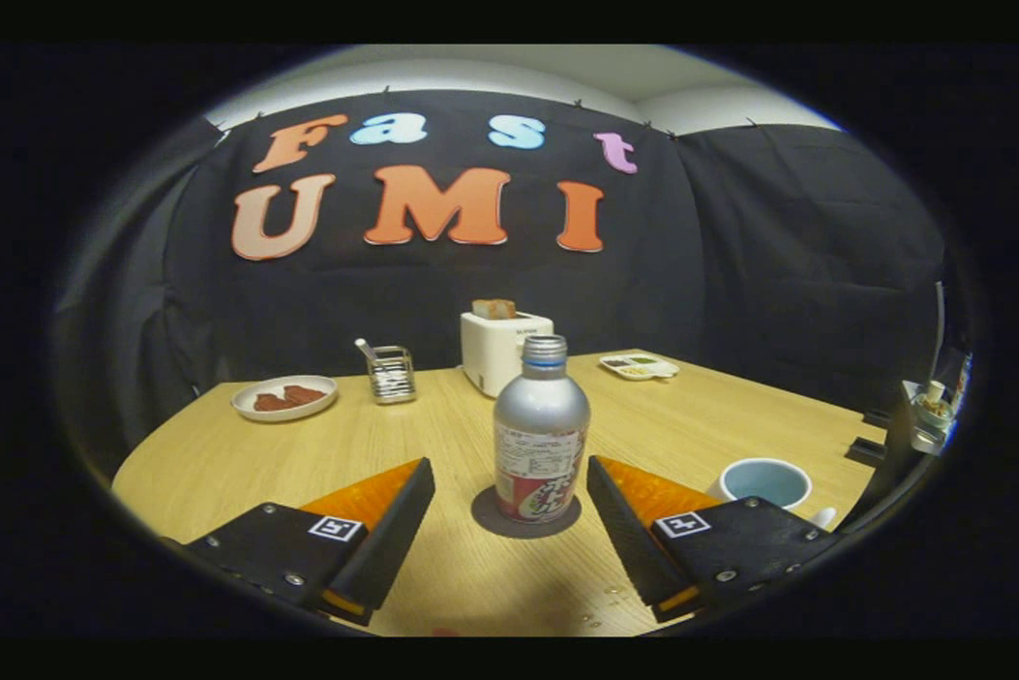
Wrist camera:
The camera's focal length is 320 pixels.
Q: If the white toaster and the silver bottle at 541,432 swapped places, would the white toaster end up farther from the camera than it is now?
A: No
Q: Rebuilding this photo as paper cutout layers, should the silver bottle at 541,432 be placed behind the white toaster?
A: No
